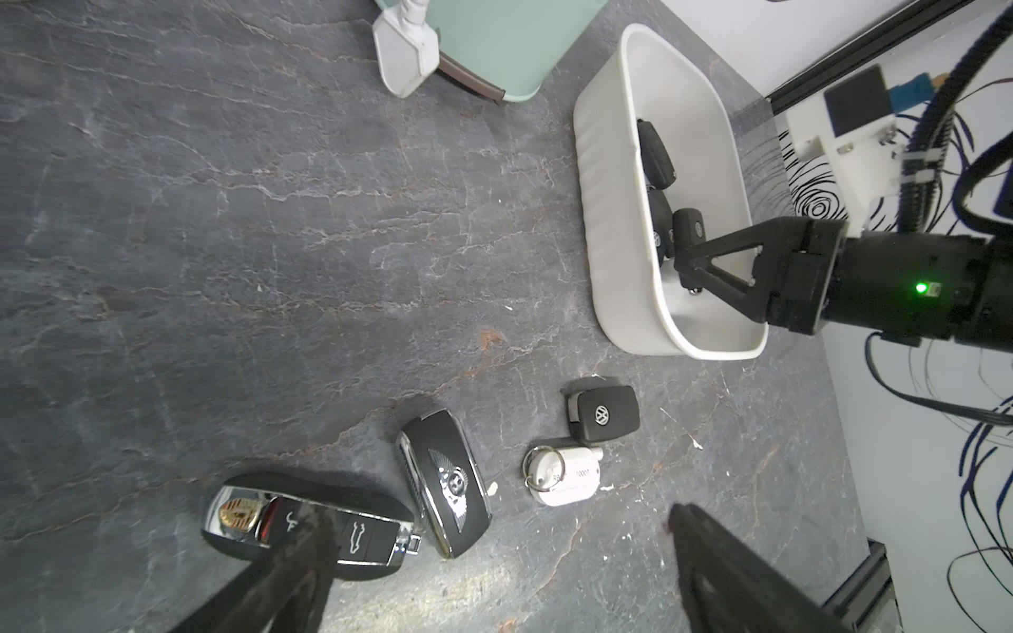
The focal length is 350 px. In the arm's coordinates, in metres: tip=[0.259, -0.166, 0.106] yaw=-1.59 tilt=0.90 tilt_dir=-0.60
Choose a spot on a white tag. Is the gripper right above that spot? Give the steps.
White tag: at (564, 476)
Spot straight below the gripper: (387, 471)
Error right in the image ≈ 0.105 m
Error up in the image ≈ -0.009 m
Image right, in the arm's axes = (cos(yaw), sin(yaw)) = (cos(-1.59), sin(-1.59)) = (-0.019, -1.000)
Image up, in the arm's axes = (-sin(yaw), cos(yaw)) = (1.000, -0.019)
Move = error right × image right + error up × image up = 0.105 × (-0.019, -1.000) + (-0.009) × (1.000, -0.019) = (-0.011, -0.105) m
Target = tip + move = (0.259, -0.166) + (-0.011, -0.105) = (0.248, -0.271) m
Length of the move = √((-0.011)² + (-0.105)²) = 0.106 m
Lined up (within 0.02 m)? 0.106 ≥ 0.02, so no
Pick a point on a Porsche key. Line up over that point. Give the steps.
Porsche key: at (307, 527)
Spot straight below the gripper: (387, 471)
Error right in the image ≈ -0.045 m
Error up in the image ≈ 0.002 m
Image right, in the arm's axes = (cos(yaw), sin(yaw)) = (cos(-1.59), sin(-1.59)) = (-0.019, -1.000)
Image up, in the arm's axes = (-sin(yaw), cos(yaw)) = (1.000, -0.019)
Move = error right × image right + error up × image up = -0.045 × (-0.019, -1.000) + 0.002 × (1.000, -0.019) = (0.003, 0.045) m
Target = tip + move = (0.259, -0.166) + (0.003, 0.045) = (0.262, -0.121) m
Length of the move = √(0.003² + 0.045²) = 0.045 m
Lined up already (within 0.02 m)? 0.045 ≥ 0.02, so no
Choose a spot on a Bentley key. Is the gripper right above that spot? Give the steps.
Bentley key: at (443, 482)
Spot straight below the gripper: (387, 471)
Error right in the image ≈ 0.021 m
Error up in the image ≈ -0.004 m
Image right, in the arm's axes = (cos(yaw), sin(yaw)) = (cos(-1.59), sin(-1.59)) = (-0.019, -1.000)
Image up, in the arm's axes = (-sin(yaw), cos(yaw)) = (1.000, -0.019)
Move = error right × image right + error up × image up = 0.021 × (-0.019, -1.000) + (-0.004) × (1.000, -0.019) = (-0.004, -0.021) m
Target = tip + move = (0.259, -0.166) + (-0.004, -0.021) = (0.255, -0.187) m
Length of the move = √((-0.004)² + (-0.021)²) = 0.021 m
Lined up (within 0.02 m)? 0.021 ≥ 0.02, so no
